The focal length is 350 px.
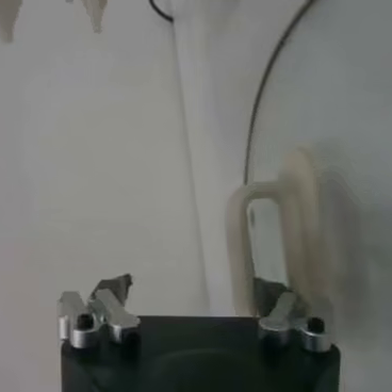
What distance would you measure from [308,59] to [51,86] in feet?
1.394

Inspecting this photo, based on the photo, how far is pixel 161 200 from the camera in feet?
1.777

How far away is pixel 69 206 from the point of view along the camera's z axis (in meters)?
0.518

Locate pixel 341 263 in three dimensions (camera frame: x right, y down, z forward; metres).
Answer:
(0.099, 0.046, 0.245)

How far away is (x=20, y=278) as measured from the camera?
0.499m

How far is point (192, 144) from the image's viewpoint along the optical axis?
0.523 meters

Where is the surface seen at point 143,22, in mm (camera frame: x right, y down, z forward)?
(-85, -275, 552)

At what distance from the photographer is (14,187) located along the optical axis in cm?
50.5

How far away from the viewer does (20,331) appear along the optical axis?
49.4 centimetres

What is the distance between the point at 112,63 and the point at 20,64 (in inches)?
5.48

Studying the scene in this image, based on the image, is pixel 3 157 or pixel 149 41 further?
pixel 149 41

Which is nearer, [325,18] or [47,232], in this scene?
[325,18]

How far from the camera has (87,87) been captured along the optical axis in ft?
1.749

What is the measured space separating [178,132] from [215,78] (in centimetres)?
17.4

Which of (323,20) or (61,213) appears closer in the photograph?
(323,20)

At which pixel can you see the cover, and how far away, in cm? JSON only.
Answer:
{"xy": [389, 159], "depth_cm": 17.4}

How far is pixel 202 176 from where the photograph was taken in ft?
1.612

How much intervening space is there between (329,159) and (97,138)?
397mm
